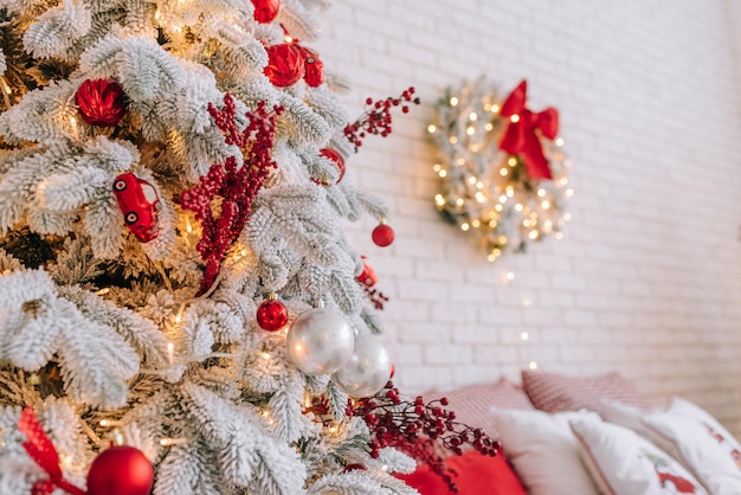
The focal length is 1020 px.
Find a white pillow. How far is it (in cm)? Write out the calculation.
Pixel: (633, 422)
Edges: (603, 402), (671, 445)
Span in the image = √((671 - 603)² + (445 - 402)²) = 80 px
Actual span ≈ 18.5 cm
Distance from the camera = focal length × actual span / span in the image = 1020 × 18.5 / 80 = 235.9 cm
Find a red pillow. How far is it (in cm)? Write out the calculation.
Pixel: (579, 391)
Edges: (522, 385), (645, 398)
Span in the image = √((645 - 522)² + (398 - 385)²) = 124 px
Actual span ≈ 30.2 cm
Distance from the camera = focal length × actual span / span in the image = 1020 × 30.2 / 124 = 248.4 cm
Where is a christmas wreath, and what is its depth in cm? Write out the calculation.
Pixel: (498, 167)
Edges: (468, 84), (527, 243)
Span in the image = √((527 - 468)² + (243 - 84)²) = 170 px
Actual span ≈ 44.1 cm
Distance from the camera = focal length × actual span / span in the image = 1020 × 44.1 / 170 = 264.6 cm
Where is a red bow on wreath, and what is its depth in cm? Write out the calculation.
Pixel: (528, 132)
Edges: (517, 85), (539, 178)
Span in the image = √((539 - 517)² + (178 - 85)²) = 96 px
Actual span ≈ 25.3 cm
Distance from the camera = focal length × actual span / span in the image = 1020 × 25.3 / 96 = 268.8 cm
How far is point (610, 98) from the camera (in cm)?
313.8
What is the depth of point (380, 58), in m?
2.52
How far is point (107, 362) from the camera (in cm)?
142.3
